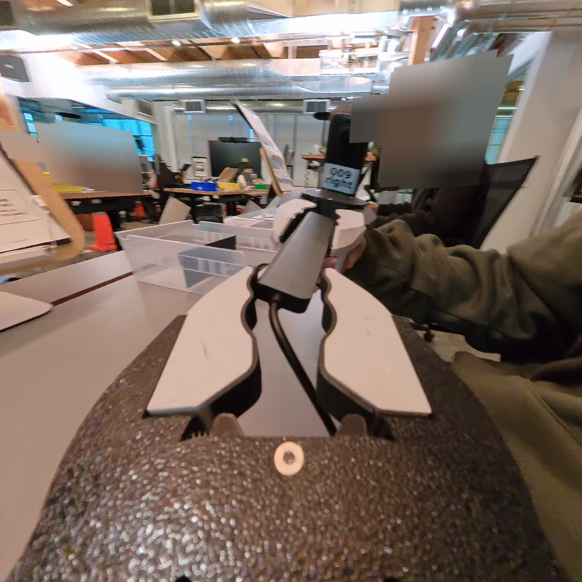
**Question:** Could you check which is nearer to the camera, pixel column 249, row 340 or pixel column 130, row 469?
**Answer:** pixel column 130, row 469

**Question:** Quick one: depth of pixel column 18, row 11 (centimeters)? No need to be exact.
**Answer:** 325cm

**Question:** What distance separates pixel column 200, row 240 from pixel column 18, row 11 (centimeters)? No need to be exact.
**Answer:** 556cm

